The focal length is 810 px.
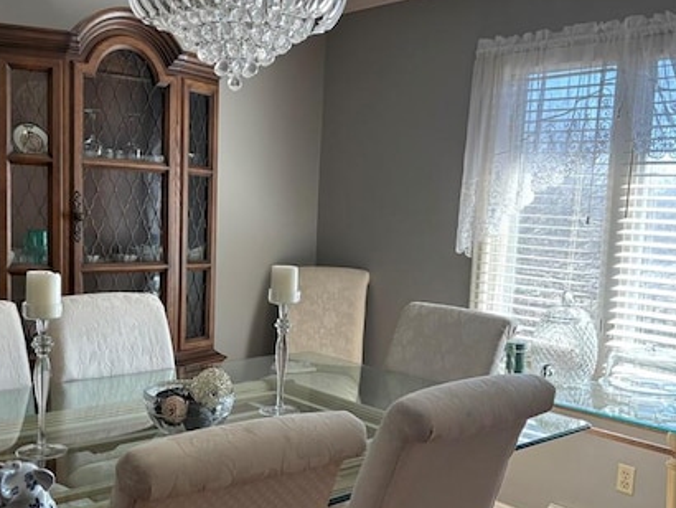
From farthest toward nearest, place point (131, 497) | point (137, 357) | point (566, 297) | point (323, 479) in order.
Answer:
point (566, 297)
point (137, 357)
point (323, 479)
point (131, 497)

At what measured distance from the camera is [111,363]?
104 inches

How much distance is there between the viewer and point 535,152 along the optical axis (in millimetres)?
3370

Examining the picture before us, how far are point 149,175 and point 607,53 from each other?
6.07 ft

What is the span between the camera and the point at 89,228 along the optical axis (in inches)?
126

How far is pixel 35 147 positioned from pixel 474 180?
5.96 feet

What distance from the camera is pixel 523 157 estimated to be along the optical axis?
3406mm

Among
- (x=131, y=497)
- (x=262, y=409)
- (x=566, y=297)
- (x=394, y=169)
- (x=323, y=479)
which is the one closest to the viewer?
(x=131, y=497)

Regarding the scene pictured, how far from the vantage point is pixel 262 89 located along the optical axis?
406 cm

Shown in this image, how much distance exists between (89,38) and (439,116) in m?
1.60

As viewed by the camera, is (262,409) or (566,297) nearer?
(262,409)

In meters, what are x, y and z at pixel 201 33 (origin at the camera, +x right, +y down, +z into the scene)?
(-0.36, -0.58, 2.14)

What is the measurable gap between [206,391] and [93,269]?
1.35 meters

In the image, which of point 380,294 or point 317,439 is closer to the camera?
point 317,439

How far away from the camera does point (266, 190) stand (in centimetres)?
413

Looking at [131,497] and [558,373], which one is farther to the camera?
[558,373]

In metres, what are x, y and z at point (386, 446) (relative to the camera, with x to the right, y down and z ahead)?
(0.09, 0.35, 1.47)

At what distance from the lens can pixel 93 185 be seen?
10.4ft

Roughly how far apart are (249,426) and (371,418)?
110cm

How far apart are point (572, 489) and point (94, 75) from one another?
8.25ft

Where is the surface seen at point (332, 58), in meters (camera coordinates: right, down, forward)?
(-0.03, -1.01, 4.27)

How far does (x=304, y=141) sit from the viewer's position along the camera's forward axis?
14.0 feet

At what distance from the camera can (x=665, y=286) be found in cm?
307
